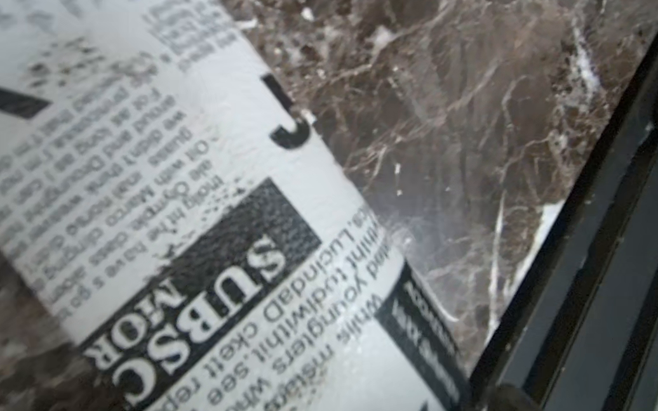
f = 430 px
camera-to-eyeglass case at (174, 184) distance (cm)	8
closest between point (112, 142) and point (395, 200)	point (112, 142)
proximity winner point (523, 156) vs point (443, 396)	point (443, 396)
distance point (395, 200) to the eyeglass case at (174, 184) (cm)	8
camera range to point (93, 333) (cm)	7
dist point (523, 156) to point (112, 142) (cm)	14
